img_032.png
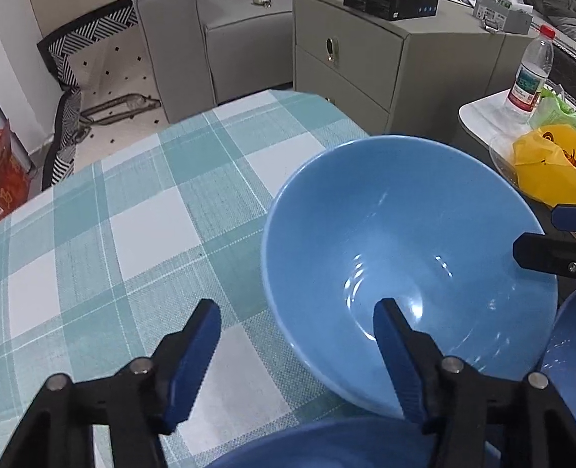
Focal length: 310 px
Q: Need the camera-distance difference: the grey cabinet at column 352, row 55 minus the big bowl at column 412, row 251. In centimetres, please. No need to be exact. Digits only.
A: 37
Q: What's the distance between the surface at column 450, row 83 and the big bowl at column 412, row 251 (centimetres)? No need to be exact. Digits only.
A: 55
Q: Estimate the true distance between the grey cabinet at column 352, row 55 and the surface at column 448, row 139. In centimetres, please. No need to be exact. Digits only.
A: 35
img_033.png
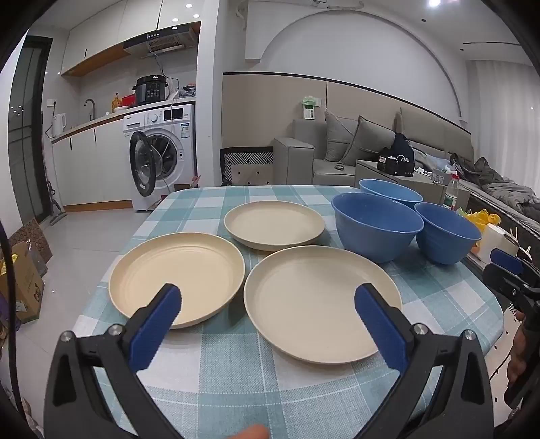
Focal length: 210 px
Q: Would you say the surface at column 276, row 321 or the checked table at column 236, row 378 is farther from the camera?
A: surface at column 276, row 321
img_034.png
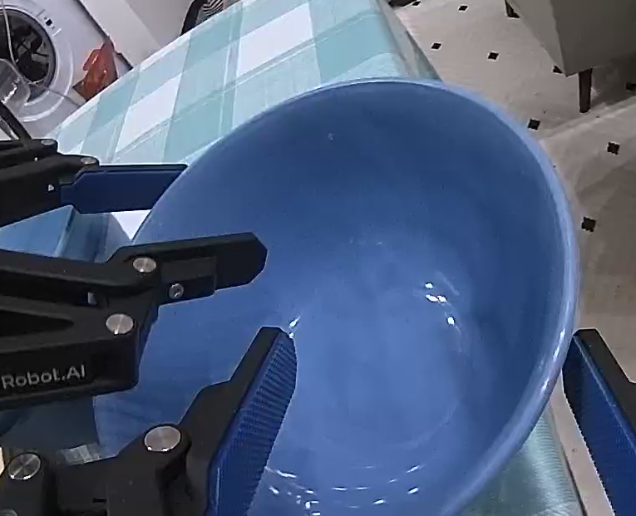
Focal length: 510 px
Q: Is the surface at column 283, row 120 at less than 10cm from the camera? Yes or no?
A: no
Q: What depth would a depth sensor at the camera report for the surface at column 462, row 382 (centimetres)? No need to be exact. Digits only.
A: 17
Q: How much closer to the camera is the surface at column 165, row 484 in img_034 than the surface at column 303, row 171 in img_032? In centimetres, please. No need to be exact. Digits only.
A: 9
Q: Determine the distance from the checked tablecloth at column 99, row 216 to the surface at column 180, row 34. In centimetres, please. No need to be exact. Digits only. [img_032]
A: 78
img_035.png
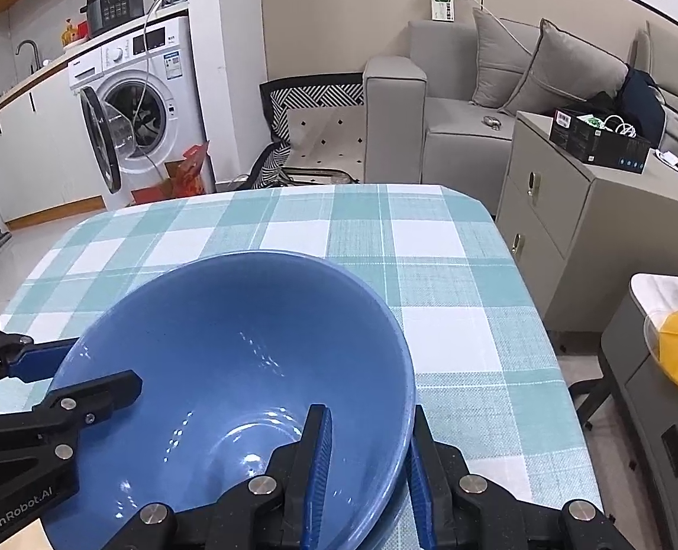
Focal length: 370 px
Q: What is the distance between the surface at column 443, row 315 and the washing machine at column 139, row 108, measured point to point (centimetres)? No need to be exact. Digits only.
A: 152
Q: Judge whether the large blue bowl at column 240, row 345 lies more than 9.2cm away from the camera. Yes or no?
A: yes
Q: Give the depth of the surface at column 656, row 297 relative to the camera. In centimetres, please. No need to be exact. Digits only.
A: 44
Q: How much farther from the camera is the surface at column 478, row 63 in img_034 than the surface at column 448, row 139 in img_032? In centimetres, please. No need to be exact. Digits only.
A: 23
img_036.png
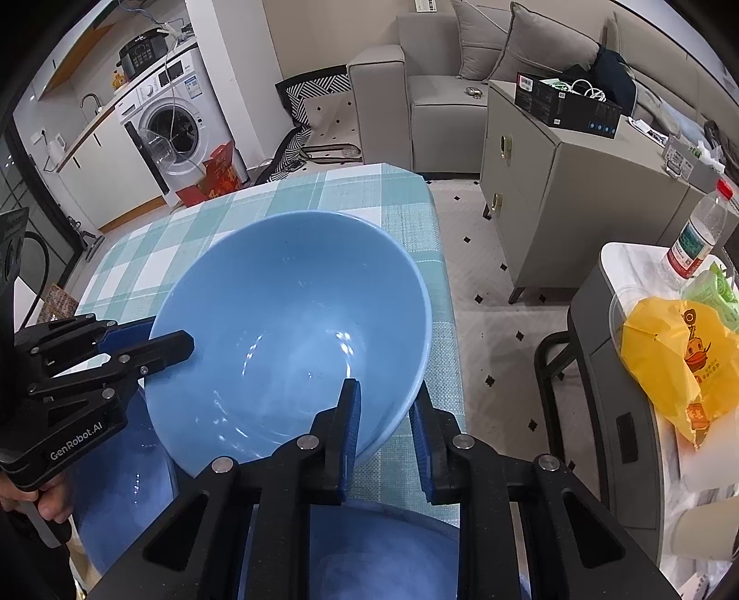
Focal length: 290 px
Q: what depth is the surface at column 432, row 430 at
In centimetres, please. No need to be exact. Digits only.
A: 8
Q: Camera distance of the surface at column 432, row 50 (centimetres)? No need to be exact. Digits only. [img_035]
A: 140
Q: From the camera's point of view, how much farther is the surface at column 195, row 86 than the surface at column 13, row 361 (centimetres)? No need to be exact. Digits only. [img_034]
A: 36
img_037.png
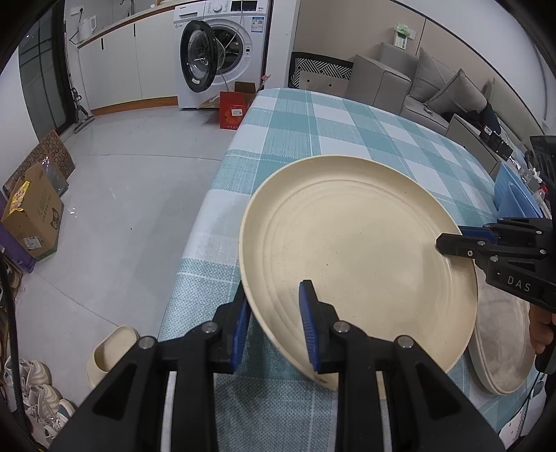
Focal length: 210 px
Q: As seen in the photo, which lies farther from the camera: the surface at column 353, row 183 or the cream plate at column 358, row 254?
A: surface at column 353, row 183
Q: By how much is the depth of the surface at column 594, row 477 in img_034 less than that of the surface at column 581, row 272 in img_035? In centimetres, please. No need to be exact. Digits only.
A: 9
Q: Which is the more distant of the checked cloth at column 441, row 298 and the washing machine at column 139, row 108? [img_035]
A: washing machine
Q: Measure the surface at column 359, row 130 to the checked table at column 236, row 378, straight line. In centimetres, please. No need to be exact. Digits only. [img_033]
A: 173
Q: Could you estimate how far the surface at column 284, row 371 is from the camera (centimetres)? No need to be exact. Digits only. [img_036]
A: 19
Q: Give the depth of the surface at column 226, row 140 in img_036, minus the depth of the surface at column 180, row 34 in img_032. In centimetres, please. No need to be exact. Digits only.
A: 26
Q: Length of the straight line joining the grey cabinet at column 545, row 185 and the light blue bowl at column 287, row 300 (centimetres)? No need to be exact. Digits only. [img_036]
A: 45
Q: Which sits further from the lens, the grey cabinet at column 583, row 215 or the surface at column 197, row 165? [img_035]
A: surface at column 197, row 165
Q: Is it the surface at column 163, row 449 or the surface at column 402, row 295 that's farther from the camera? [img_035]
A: surface at column 402, row 295
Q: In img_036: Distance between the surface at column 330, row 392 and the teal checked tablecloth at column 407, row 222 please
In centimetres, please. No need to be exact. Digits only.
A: 19
